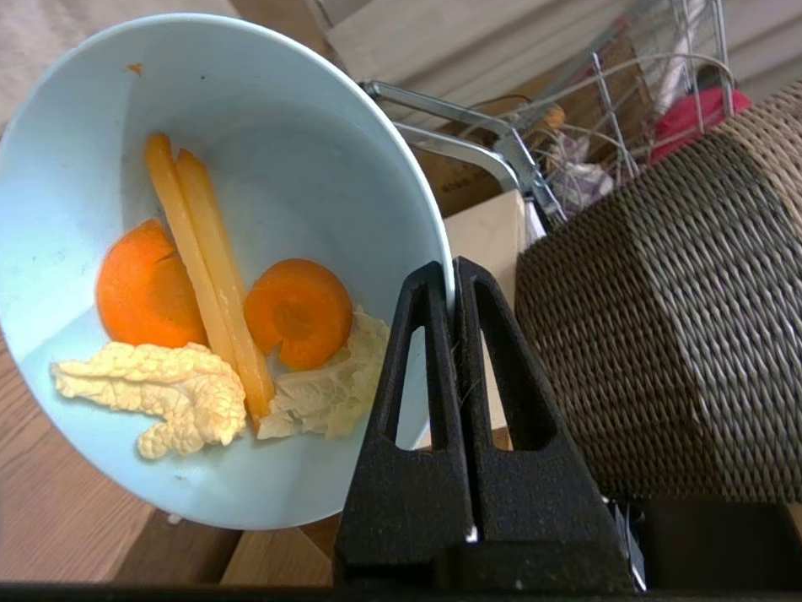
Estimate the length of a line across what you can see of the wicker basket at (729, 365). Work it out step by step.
Real size ≈ 36.9 cm
Opposite edges: (729, 122), (729, 499)
Apparent size = 499 - 122 = 377 px
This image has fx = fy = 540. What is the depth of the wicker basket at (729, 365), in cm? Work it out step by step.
Depth = focal length · real size / apparent size = 540 · 36.9 / 377 = 52.9 cm
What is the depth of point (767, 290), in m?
0.467
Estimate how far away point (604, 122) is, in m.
1.013
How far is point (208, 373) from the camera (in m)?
0.169
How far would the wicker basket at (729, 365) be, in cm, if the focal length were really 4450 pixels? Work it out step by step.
Depth = focal length · real size / apparent size = 4450 · 36.9 / 377 = 435.6 cm
